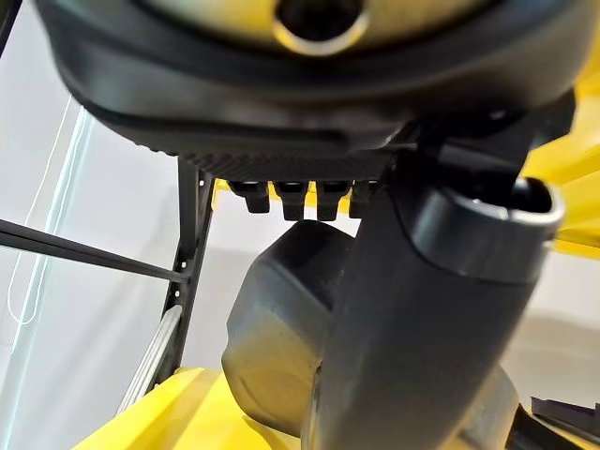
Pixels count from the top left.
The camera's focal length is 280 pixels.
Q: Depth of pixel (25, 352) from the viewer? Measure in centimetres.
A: ~75.9 centimetres
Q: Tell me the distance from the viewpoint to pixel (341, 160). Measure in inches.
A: ~2.8 inches
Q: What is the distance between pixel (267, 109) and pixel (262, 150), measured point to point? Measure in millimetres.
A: ~12 millimetres
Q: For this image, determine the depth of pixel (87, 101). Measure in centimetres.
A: ~5.3 centimetres
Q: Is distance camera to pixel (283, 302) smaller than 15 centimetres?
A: Yes
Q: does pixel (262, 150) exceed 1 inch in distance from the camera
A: Yes
